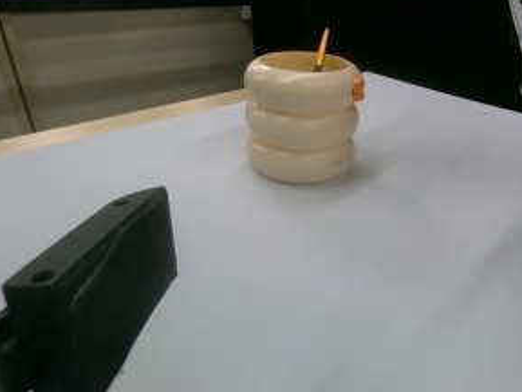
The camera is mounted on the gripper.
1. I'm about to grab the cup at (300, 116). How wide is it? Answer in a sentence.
The cup at (300, 116) measures 9.7 cm across.
